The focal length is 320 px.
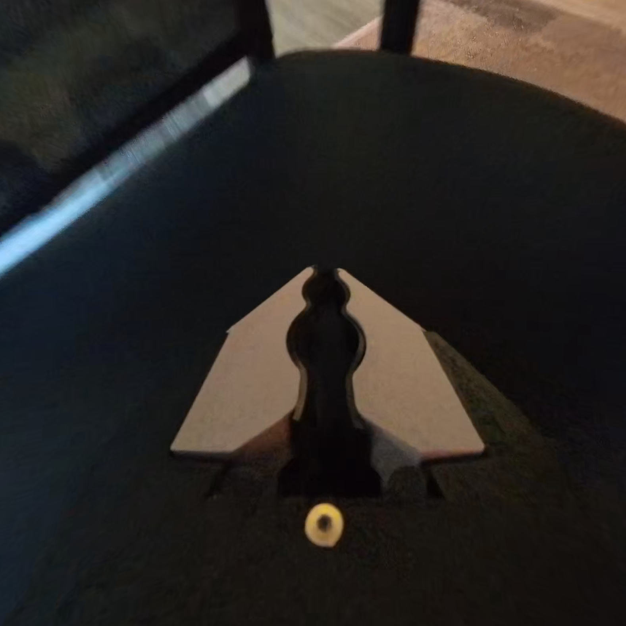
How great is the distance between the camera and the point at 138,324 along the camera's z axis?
23.1 cm

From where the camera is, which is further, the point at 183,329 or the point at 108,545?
the point at 183,329

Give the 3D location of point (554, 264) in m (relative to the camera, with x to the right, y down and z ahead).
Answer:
(0.127, -0.026, 0.161)

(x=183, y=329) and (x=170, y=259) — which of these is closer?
(x=183, y=329)

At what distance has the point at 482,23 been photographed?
93.4 cm

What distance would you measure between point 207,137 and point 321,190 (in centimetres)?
14.6

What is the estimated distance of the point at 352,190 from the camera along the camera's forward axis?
22.2cm

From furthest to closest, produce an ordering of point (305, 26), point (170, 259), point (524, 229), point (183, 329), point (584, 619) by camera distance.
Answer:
point (305, 26) > point (170, 259) > point (183, 329) > point (524, 229) > point (584, 619)

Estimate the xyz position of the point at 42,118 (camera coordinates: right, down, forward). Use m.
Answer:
(-0.214, -0.155, 0.262)

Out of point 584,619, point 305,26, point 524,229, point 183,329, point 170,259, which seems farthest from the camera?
point 305,26

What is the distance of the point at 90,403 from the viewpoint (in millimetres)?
215

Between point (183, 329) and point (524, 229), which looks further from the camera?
point (183, 329)

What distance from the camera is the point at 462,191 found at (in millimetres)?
192

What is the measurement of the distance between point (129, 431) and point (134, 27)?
33.4 centimetres

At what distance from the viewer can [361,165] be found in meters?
0.228

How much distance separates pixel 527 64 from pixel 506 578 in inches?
47.26

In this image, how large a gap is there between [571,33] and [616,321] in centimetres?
119.1

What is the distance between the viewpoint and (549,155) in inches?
7.01

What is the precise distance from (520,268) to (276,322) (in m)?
0.141

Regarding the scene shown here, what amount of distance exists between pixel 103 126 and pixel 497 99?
32.3cm

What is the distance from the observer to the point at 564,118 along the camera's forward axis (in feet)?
0.592

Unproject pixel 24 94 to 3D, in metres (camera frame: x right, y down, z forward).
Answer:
(-0.213, -0.163, 0.245)

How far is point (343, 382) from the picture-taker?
0.175 meters
